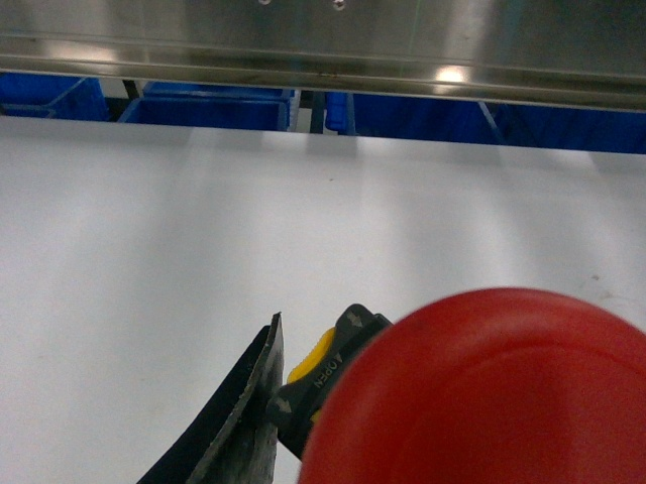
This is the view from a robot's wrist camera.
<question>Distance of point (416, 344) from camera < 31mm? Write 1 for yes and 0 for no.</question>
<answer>0</answer>
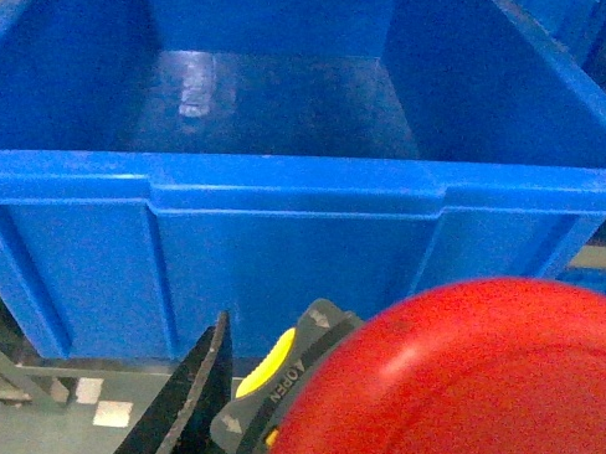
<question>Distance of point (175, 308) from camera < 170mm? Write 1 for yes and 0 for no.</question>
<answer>0</answer>
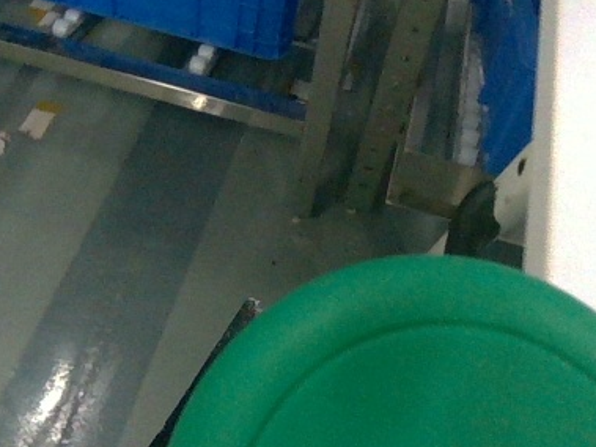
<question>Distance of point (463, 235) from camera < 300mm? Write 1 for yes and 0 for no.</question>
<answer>0</answer>
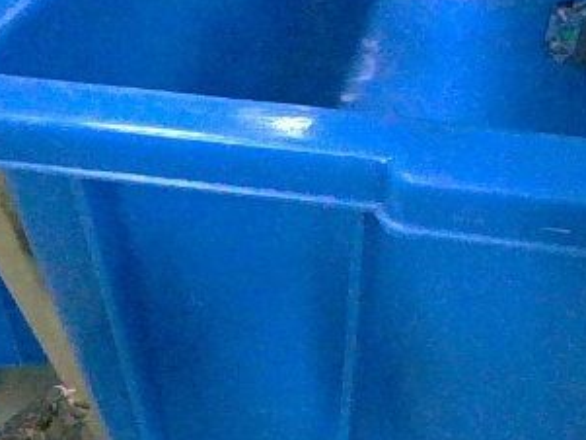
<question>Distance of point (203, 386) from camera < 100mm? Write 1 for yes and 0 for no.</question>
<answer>0</answer>
